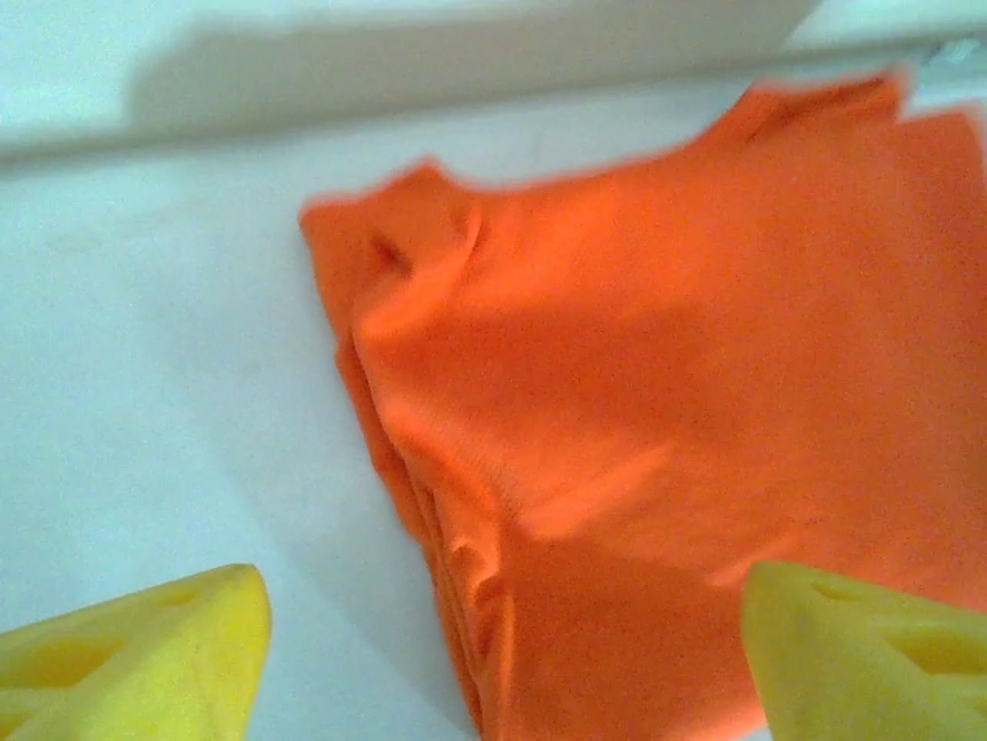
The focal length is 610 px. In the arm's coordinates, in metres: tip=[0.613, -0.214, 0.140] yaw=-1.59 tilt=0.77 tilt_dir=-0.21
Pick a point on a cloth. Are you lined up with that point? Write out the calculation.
Cloth: at (639, 378)
Going straight down, the gripper lands at: (450, 579)
Gap right in the image: about 0.054 m
Gap up in the image: about 0.056 m
Image right, in the arm's axes = (cos(yaw), sin(yaw)) = (cos(-1.59), sin(-1.59)) = (-0.019, -1.000)
Image up, in the arm's axes = (-sin(yaw), cos(yaw)) = (1.000, -0.019)
Move = gap right * image right + gap up * image up = 0.054 * (-0.019, -1.000) + 0.056 * (1.000, -0.019) = (0.055, -0.055) m
Target = tip + move = (0.613, -0.214) + (0.055, -0.055) = (0.668, -0.269) m
Distance to move = sqrt(0.055^2 + (-0.055)^2) = 0.078 m
Lined up (within 0.02 m)? 0.078 >= 0.02, so no
